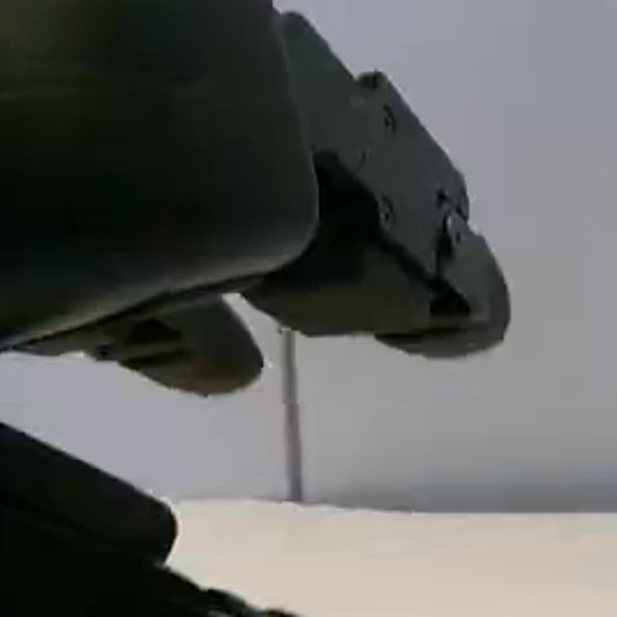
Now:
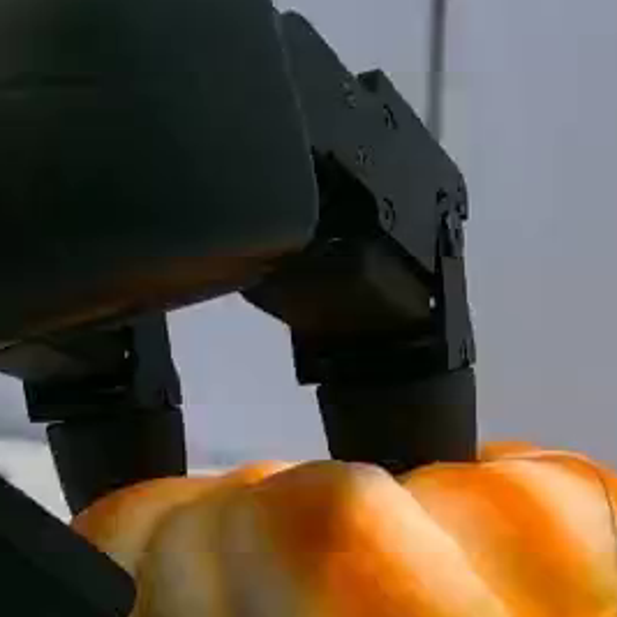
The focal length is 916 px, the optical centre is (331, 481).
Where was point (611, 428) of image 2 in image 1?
[457, 406]
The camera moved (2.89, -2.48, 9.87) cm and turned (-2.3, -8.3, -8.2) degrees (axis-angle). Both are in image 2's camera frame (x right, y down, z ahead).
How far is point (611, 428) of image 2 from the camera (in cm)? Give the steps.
Match in image 1: (457, 406)
Lens distortion: small
Corrected for the turn = (457, 406) rotated by (2.3, 8.3, 8.2) degrees = (609, 395)
Disparity in y = 395 − 428 = -33 px
Pixels from centre = 395 − 481 = -86 px
Depth = (focal length × move down − pixels from centre × move ahead) ÷ disparity = (916 × (-2.48) − (-86) × 9.87) ÷ (-33) = (-2271.68 − (-848.82)) ÷ (-33) = -1422.86 ÷ (-33) = 43.1 cm
